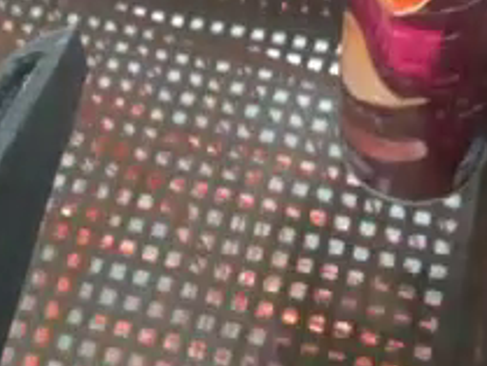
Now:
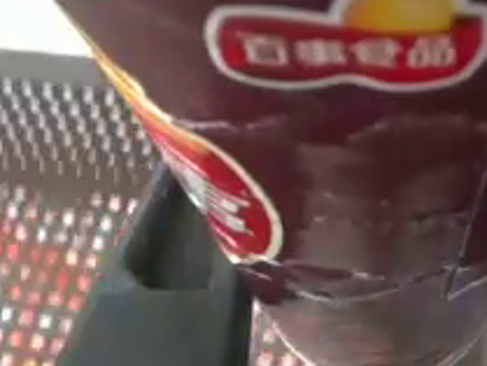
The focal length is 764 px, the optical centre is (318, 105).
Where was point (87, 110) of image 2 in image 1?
out of view
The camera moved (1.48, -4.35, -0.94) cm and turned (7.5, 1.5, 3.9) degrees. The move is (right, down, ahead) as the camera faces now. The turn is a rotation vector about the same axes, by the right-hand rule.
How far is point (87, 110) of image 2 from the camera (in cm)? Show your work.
Same point in image 1: out of view, so can't triangulate
Depth ≈ 38.3 cm
